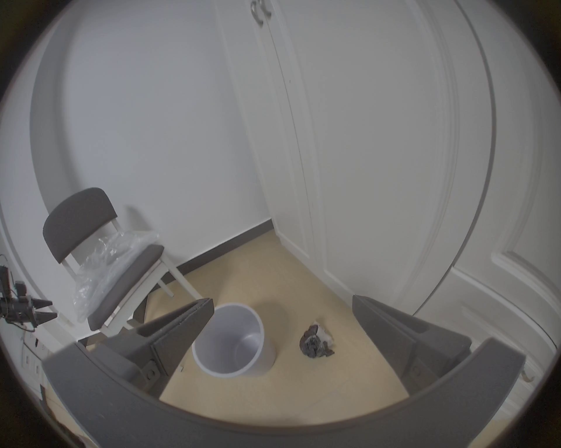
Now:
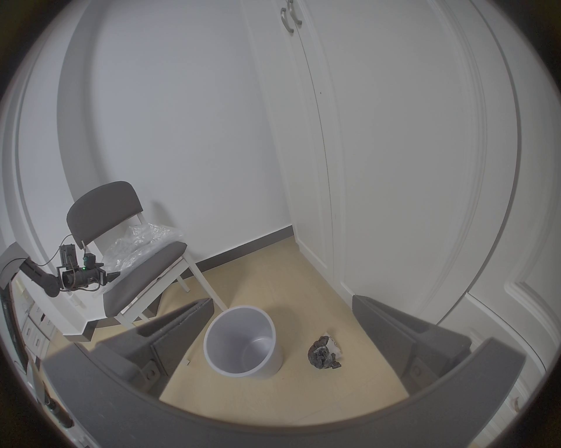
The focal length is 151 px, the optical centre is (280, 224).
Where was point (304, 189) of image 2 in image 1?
[280, 180]
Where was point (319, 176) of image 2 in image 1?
[294, 165]
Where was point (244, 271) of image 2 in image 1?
[228, 270]
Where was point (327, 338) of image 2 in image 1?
[316, 326]
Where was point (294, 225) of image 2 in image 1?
[273, 218]
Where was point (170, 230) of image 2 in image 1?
[146, 234]
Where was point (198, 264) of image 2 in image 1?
[179, 267]
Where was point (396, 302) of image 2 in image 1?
[381, 284]
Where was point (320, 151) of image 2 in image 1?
[293, 140]
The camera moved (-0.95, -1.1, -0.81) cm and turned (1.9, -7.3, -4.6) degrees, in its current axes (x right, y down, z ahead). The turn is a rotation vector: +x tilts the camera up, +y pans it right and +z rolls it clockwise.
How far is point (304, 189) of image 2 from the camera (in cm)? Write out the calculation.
Match in image 1: (280, 180)
Lens distortion: small
Without the rotation = (280, 180) rotated by (-1.9, 7.3, 4.6) degrees = (303, 186)
Disparity in y = 186 - 189 = -3 px, too small to triangulate
Depth by eye ≈ 58.2 cm
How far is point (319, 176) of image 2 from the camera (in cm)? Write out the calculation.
Match in image 1: (294, 165)
Lens distortion: small
Without the rotation = (294, 165) rotated by (-1.9, 7.3, 4.6) degrees = (318, 172)
Disparity in y = 172 - 176 = -4 px, too small to triangulate
Depth by eye ≈ 45.3 cm
